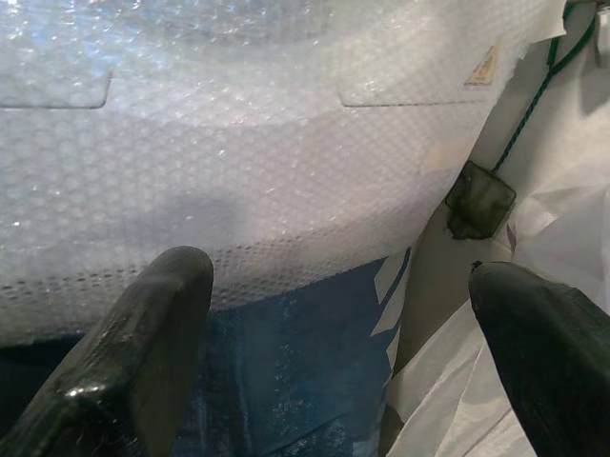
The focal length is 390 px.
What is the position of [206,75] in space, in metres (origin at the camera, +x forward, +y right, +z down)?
(0.203, -0.053, -0.081)

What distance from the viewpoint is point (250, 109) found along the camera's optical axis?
0.223m

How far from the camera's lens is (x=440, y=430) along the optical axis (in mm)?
531

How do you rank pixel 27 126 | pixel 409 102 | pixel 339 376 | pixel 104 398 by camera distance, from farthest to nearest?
1. pixel 339 376
2. pixel 409 102
3. pixel 27 126
4. pixel 104 398

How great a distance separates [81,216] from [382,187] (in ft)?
0.758

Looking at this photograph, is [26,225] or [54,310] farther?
[54,310]

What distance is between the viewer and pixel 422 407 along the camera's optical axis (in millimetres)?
563

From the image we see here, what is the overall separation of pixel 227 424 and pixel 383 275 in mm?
236

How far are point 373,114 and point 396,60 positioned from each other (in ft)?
0.127

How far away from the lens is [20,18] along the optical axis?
0.156 meters

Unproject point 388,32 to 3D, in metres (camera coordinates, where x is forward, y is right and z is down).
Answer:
(0.251, 0.053, -0.128)

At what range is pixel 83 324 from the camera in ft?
0.857

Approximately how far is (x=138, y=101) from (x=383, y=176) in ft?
0.667

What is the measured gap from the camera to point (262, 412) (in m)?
0.411

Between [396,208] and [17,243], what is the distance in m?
0.298

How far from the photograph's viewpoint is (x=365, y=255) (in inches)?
15.95

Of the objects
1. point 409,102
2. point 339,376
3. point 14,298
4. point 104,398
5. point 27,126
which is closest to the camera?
point 104,398

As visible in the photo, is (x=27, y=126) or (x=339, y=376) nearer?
(x=27, y=126)

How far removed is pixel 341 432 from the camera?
1.686 ft

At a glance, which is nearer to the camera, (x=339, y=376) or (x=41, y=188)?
(x=41, y=188)

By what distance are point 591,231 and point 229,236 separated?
1.099 feet

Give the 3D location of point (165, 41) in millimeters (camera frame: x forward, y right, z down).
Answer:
(186, -69, -91)

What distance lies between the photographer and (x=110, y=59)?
0.177 m
